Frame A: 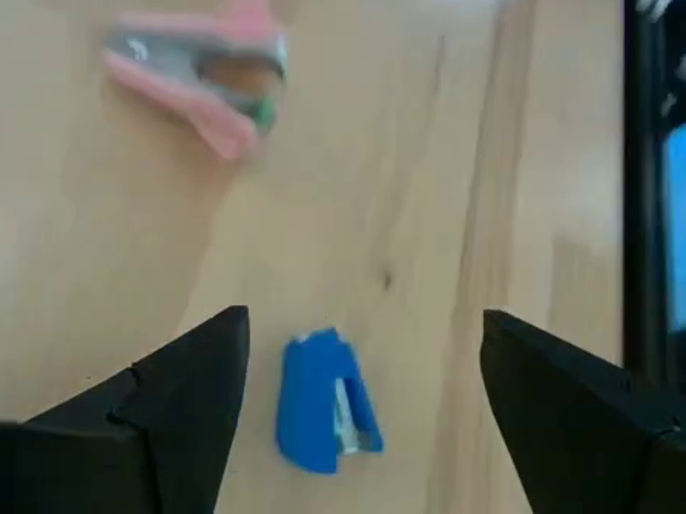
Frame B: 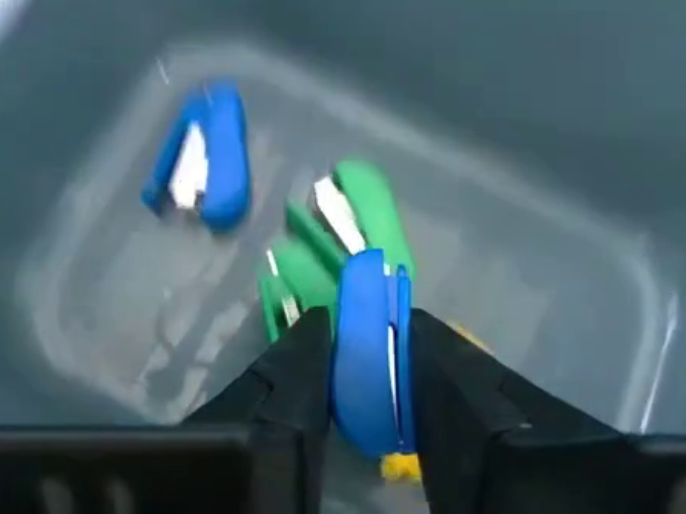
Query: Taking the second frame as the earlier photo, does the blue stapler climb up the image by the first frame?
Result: no
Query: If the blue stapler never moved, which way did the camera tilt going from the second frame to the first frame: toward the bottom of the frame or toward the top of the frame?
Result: toward the top of the frame
